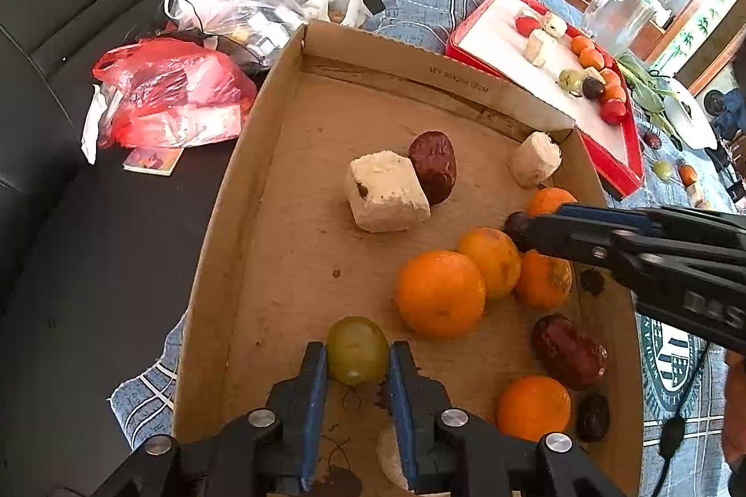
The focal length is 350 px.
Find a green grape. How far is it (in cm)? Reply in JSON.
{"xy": [358, 350], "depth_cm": 11.5}
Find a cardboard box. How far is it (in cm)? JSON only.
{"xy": [273, 209], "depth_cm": 15.1}
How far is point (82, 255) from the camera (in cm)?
44.1
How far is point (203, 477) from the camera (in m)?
0.06
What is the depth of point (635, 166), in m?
0.23
